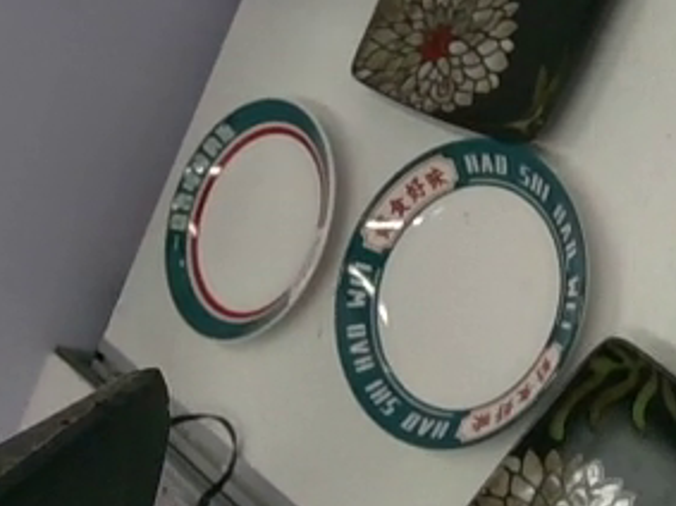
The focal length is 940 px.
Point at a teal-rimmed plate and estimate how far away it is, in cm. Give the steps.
Location: (254, 201)
Opposite edges: (207, 334), (291, 103)
Size in pixels = sqrt((291 - 207)**2 + (334 - 103)**2) = 246 px
Actual size ~ 19.6 cm
Depth = focal length * actual size / size in pixels = 940 * 19.6 / 246 = 74.9 cm
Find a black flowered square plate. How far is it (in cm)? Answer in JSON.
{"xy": [493, 1], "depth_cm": 64.9}
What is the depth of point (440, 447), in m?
0.576
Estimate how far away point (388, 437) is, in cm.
62.8
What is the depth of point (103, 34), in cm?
82.0
